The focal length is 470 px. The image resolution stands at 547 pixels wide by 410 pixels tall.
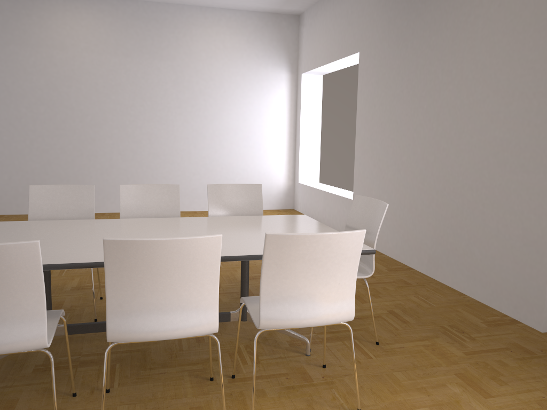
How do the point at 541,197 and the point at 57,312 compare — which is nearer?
the point at 57,312

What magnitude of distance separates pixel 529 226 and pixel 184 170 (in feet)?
19.4

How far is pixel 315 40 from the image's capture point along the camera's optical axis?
7680mm

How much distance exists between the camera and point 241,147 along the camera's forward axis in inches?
333

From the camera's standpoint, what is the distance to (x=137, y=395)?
7.98 feet

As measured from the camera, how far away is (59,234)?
2.86m

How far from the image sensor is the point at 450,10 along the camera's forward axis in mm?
4328

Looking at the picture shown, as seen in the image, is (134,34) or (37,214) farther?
(134,34)

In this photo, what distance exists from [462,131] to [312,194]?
3.89 meters

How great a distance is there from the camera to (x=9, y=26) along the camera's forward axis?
7.28 m

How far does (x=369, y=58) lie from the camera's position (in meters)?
5.86

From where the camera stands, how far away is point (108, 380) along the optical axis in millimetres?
2439

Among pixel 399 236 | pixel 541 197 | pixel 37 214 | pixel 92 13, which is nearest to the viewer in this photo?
pixel 541 197

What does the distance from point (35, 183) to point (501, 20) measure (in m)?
6.97

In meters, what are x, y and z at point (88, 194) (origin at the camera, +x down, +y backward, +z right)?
(-0.01, -3.73, -1.46)

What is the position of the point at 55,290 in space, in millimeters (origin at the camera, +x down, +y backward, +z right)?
(810, -4031, -1857)

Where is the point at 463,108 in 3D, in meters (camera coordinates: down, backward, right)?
(-0.76, -4.16, 1.67)

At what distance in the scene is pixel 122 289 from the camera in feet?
6.43

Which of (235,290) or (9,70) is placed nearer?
(235,290)

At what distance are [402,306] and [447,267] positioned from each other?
2.76 ft

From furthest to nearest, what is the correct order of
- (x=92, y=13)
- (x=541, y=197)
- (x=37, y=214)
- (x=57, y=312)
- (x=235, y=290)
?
(x=92, y=13) > (x=235, y=290) > (x=37, y=214) > (x=541, y=197) > (x=57, y=312)

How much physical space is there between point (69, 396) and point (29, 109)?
6.29 m

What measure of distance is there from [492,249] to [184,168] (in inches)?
221
